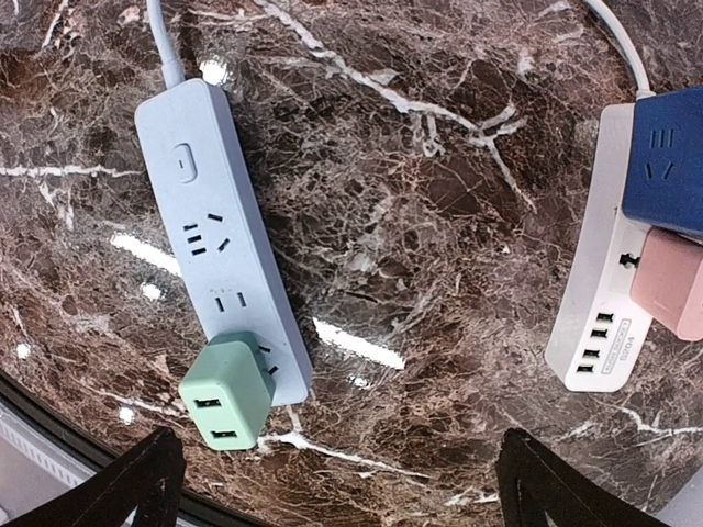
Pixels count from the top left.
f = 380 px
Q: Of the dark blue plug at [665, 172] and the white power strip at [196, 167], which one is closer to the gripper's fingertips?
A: white power strip
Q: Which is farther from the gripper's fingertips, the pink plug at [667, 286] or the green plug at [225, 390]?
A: pink plug
